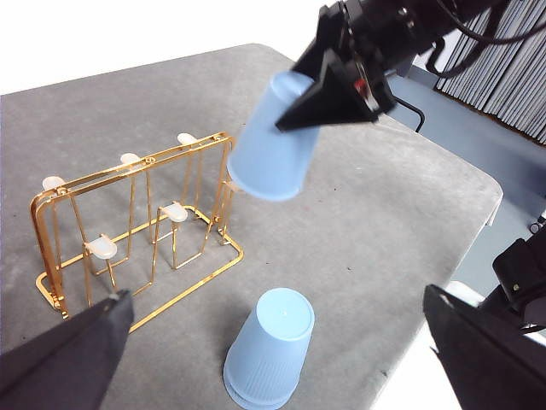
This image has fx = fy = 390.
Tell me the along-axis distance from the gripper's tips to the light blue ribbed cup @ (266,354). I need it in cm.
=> 18.7
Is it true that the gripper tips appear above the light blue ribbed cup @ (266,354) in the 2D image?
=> yes
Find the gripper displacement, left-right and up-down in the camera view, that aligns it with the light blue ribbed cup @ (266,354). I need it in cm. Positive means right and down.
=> [-1.3, 18.8]
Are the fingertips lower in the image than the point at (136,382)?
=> no
